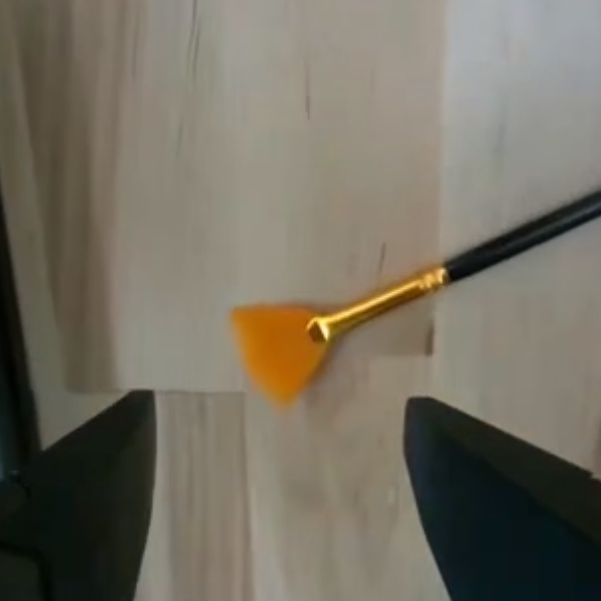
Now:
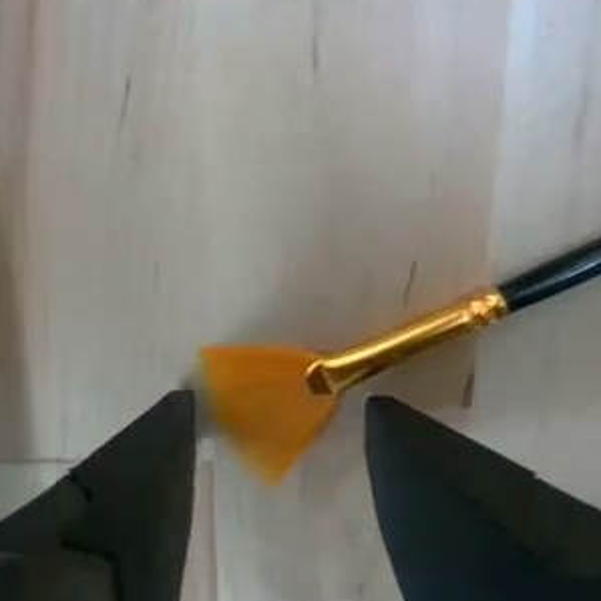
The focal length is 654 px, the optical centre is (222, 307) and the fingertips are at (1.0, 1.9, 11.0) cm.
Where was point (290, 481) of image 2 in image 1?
[298, 407]
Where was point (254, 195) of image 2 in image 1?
[268, 199]
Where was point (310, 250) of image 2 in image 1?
[307, 237]
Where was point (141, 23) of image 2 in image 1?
[189, 90]
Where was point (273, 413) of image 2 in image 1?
[281, 356]
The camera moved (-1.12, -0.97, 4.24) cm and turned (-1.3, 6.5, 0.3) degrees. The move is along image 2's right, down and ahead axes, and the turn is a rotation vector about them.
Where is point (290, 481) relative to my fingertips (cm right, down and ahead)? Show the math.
Same point in image 1: (298, 407)
Lens distortion: small
Corrected for the turn = (298, 407) rotated by (1.3, -6.5, -0.3) degrees = (224, 391)
Shift in y = 391 - 481 = -90 px
Pixels from centre = 391 - 307 = 84 px
Depth = (focal length · move down - pixels from centre · move ahead) / shift = (654 · (-0.97) - 84 · 4.24) / (-90) = (-634.38 - 356.16) / (-90) = -990.54 / (-90) = 11.0 cm
Right of the camera = (x - centre x) · depth / focal length = (290 - 222) · 11.0 / 654 = 1.1 cm
Down from the camera = (y - centre y) · depth / focal length = (481 - 307) · 11.0 / 654 = 2.9 cm
Offset = (right, down, depth) - fingertips = (1.1, 2.9, 11.0) - (1.0, 1.9, 11.0) = (0.1, 1.0, 0.0) cm
Between the fingers? yes
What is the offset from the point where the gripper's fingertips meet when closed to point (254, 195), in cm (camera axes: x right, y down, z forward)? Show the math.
Same point in image 1: (268, 199)
Lens distortion: small
Corrected for the turn = (268, 199) rotated by (1.3, -6.5, -0.3) degrees = (193, 184)
Shift in x = 193 - 254 = -61 px
Pixels from centre = 193 - 222 = -29 px
Depth = (focal length · move right - pixels from centre · move ahead) / shift = (654 · (-1.12) - (-29) · 4.24) / (-61) = (-732.48 - (-122.96)) / (-61) = -609.52 / (-61) = 10.0 cm
Right of the camera = (x - centre x) · depth / focal length = (254 - 222) · 10.0 / 654 = 0.5 cm
Down from the camera = (y - centre y) · depth / focal length = (195 - 307) · 10.0 / 654 = -1.7 cm
Offset = (right, down, depth) - fingertips = (0.5, -1.7, 10.0) - (1.0, 1.9, 11.0) = (-0.5, -3.6, -1.0) cm
Between the fingers? no
